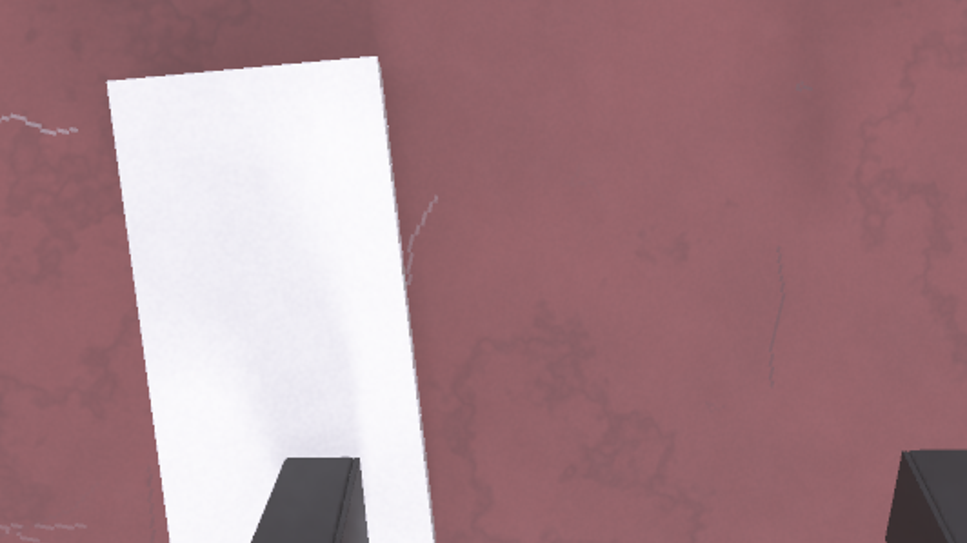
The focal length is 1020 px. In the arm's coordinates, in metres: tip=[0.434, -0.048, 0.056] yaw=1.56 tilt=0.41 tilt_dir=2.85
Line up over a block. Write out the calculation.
Block: pixel (273, 315)
Going straight down, the gripper lands at: (583, 424)
Gap right in the image ≈ -0.048 m
Gap up in the image ≈ 0.025 m
Image right, in the arm's axes = (cos(yaw), sin(yaw)) = (cos(1.56), sin(1.56)) = (0.011, 1.000)
Image up, in the arm's axes = (-sin(yaw), cos(yaw)) = (-1.000, 0.011)
Move = gap right × image right + gap up × image up = -0.048 × (0.011, 1.000) + 0.025 × (-1.000, 0.011) = (-0.026, -0.048) m
Goal = tip + move = (0.434, -0.048) + (-0.026, -0.048) = (0.408, -0.096) m
Length of the move = √((-0.026)² + (-0.048)²) = 0.055 m
Already lined up (within 0.02 m)? 0.055 ≥ 0.02, so no
